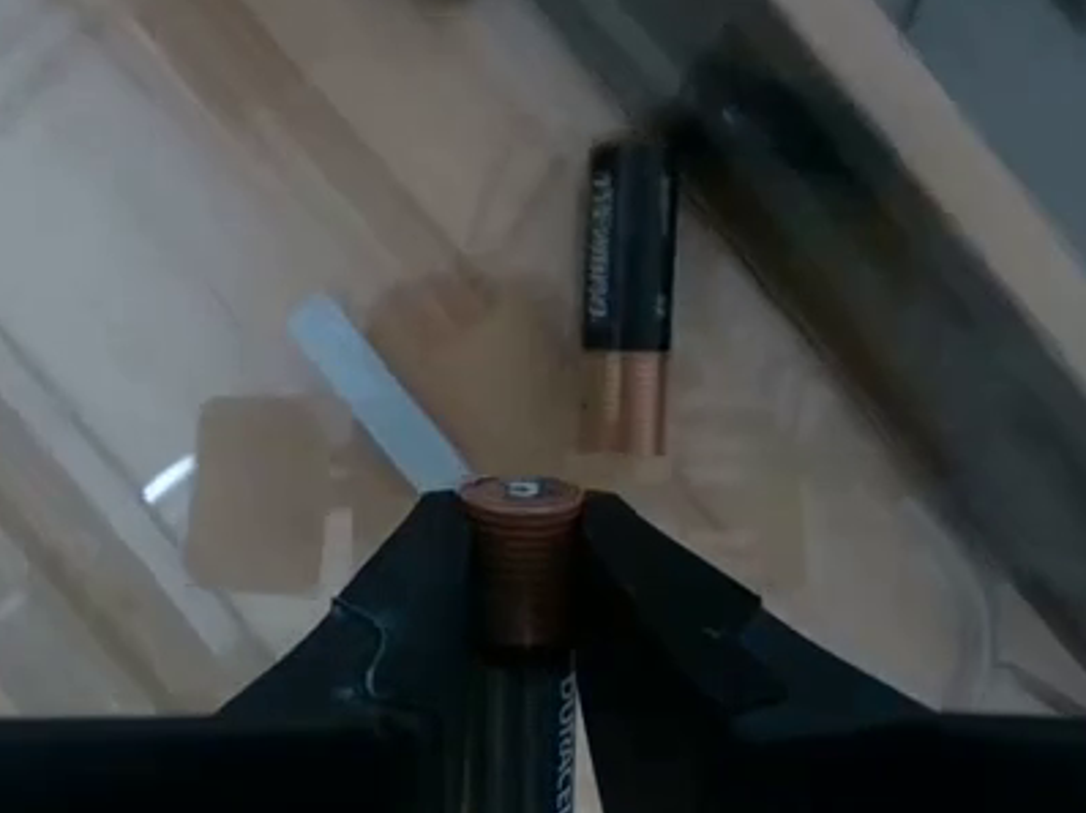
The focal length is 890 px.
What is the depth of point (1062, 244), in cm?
12.6
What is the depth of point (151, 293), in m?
0.15
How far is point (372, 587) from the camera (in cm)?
7.8
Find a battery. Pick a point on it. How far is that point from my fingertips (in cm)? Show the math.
Where the fingertips would meet: pixel (508, 533), depth ≈ 10.9 cm
Battery: pixel (631, 181), depth ≈ 13.3 cm
Ahead = object depth - fingertip depth = 13.3 - 10.9 = 2.4 cm
Right of the fingertips ≈ 2.1 cm
Down from the fingertips ≈ -4.9 cm
Distance = sqrt(ahead^2 + right^2 + down^2) = sqrt(2.4^2 + 2.1^2 + (-4.9)^2) = 5.8 cm
